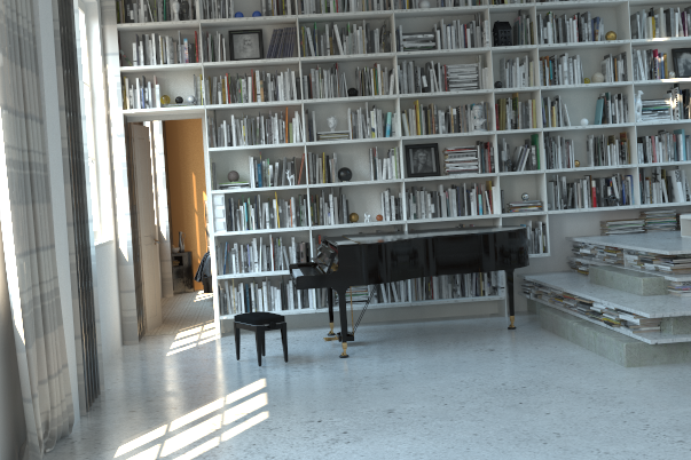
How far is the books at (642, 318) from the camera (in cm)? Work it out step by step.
Endpoints: (619, 315), (660, 322)
True span ≈ 27.2 cm
Span in the image = √((660 − 619)² + (322 − 315)²) = 42 px
Focal length ≈ 1020 px
Distance = focal length × true span / span in the image = 1020 × 27.2 / 42 = 660.6 cm
